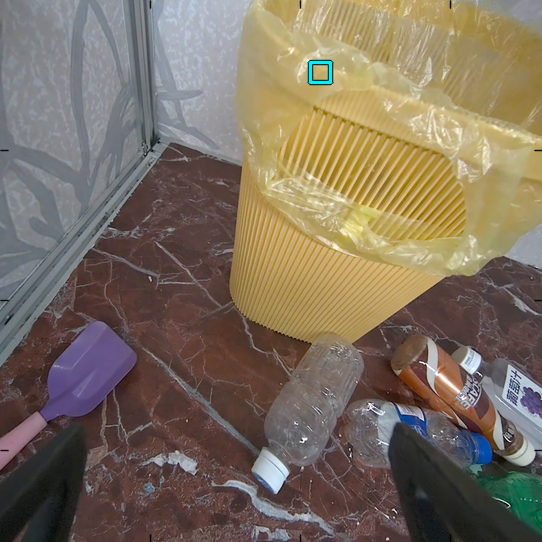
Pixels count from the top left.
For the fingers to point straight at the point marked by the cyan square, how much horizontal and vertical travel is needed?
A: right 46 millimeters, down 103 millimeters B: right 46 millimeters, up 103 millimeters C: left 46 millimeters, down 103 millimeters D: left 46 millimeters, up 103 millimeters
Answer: B
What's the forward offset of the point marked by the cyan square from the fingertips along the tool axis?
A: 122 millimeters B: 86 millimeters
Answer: A
